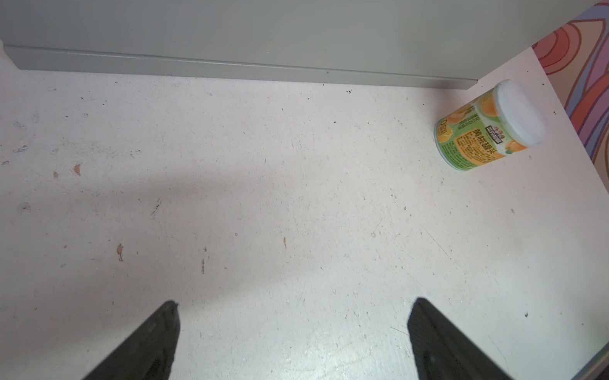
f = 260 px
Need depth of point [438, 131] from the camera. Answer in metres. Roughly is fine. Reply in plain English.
Point [438, 131] appears at a camera distance of 0.35m.
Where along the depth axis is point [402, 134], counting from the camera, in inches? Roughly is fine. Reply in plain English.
From where the picture was taken, point [402, 134] is about 13in away.
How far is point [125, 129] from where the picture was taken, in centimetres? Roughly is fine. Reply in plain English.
The distance between the lens and point [125, 129] is 20cm.
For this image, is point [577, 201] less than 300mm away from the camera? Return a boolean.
false
